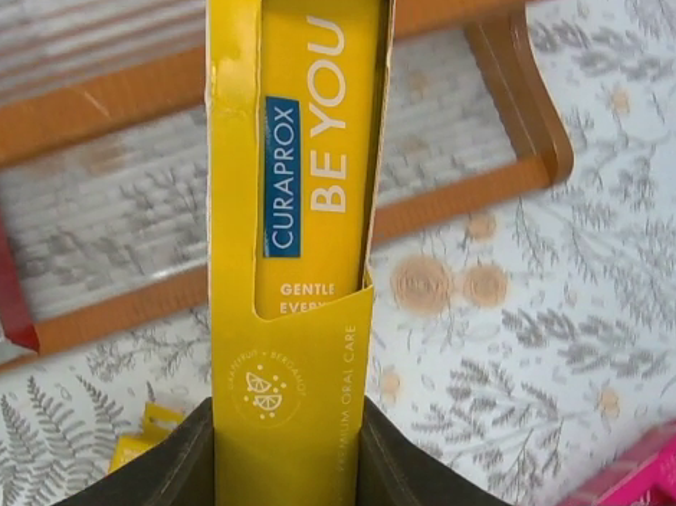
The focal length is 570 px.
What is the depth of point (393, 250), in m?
0.360
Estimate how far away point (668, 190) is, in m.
0.371
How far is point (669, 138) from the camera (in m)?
0.375
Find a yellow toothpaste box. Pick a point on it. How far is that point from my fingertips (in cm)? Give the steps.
Where the fingertips would meet: at (287, 408), depth ≈ 14.9 cm
Yellow toothpaste box: at (299, 52), depth ≈ 10.8 cm
Forward = object depth - fingertip depth = 10.8 - 14.9 = -4.1 cm
Right of the fingertips ≈ 0.3 cm
Down from the fingertips ≈ -7.4 cm
Distance = √(forward² + right² + down²) = √((-4.1)² + 0.3² + (-7.4)²) = 8.5 cm
